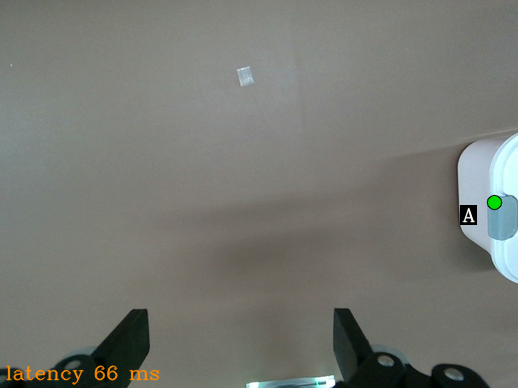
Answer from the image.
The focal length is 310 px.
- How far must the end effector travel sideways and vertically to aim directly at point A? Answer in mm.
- Needs 344 mm right and 30 mm up to point at point A.
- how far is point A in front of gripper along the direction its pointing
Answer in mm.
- Looks like 286 mm.
